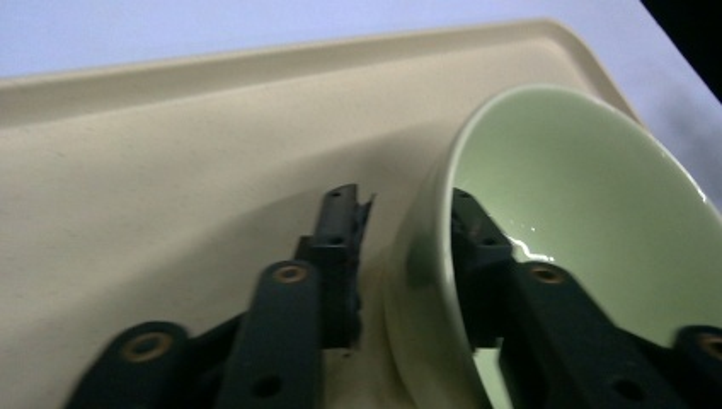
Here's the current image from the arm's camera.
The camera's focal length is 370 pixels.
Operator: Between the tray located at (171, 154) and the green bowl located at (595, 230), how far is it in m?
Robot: 0.158 m
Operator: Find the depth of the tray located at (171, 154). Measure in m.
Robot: 0.118 m
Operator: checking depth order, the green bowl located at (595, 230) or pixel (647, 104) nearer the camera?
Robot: the green bowl located at (595, 230)
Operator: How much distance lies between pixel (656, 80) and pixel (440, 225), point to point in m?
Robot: 0.372 m
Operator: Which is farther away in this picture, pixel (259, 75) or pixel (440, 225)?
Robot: pixel (259, 75)
